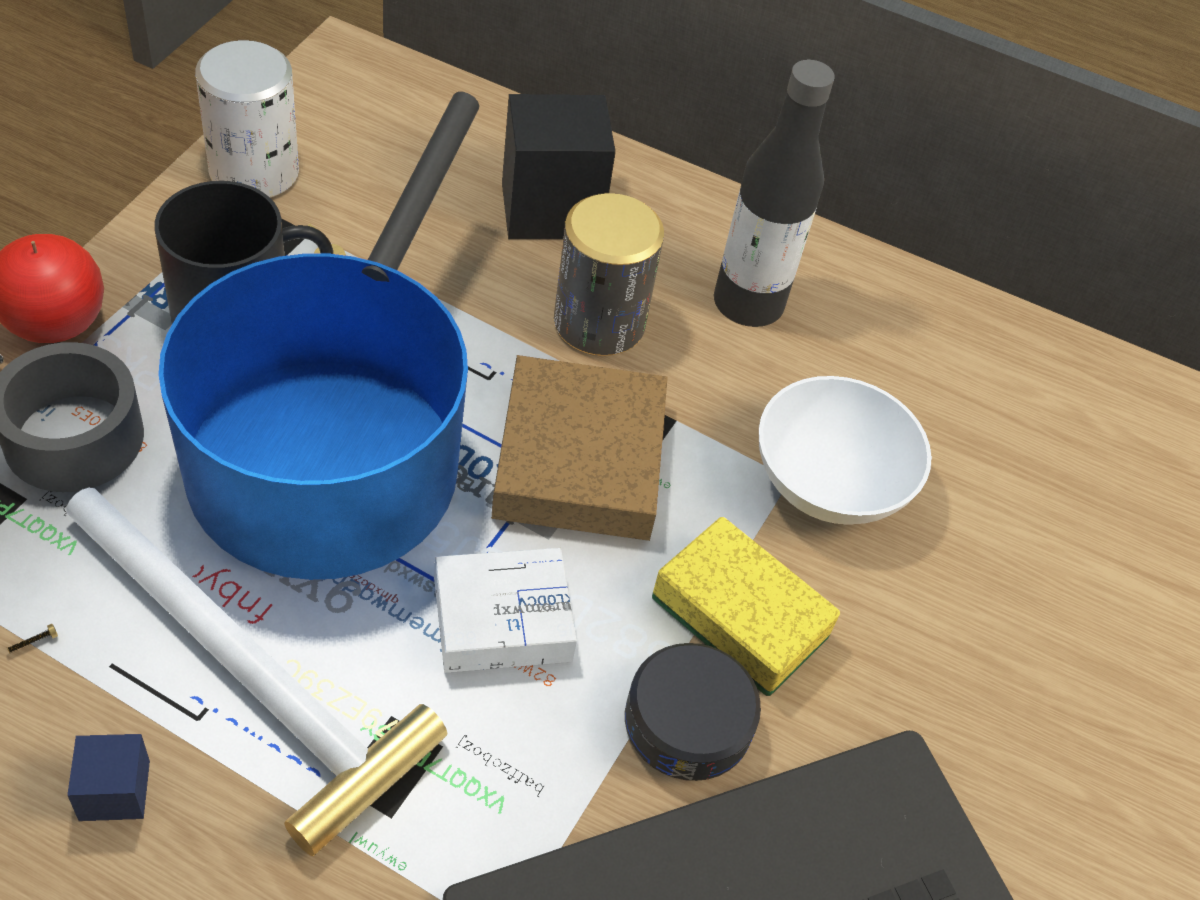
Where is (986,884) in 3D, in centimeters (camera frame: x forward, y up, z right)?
(88.9, -26.9, 23.9)

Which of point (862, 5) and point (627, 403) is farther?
point (862, 5)

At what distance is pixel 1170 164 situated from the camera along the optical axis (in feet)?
3.949

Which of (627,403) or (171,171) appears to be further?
(171,171)

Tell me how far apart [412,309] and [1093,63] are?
2.155 m

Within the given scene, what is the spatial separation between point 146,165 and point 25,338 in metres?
1.351

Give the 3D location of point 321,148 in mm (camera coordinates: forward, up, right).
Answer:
(1241, 260, -240)

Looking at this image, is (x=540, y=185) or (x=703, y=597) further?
(x=540, y=185)

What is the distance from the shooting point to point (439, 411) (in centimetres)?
106.8

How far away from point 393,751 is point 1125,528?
57.6 centimetres

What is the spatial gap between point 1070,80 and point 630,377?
18.06 inches

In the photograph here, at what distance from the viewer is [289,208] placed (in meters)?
1.193

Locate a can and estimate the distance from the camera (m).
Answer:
(248, 115), 1.119 m

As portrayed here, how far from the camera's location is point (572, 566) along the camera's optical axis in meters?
1.011

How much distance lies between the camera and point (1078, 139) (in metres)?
1.225

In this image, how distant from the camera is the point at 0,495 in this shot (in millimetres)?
993

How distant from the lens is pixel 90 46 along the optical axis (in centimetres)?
247.2

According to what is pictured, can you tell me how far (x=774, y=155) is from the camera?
1.048 metres
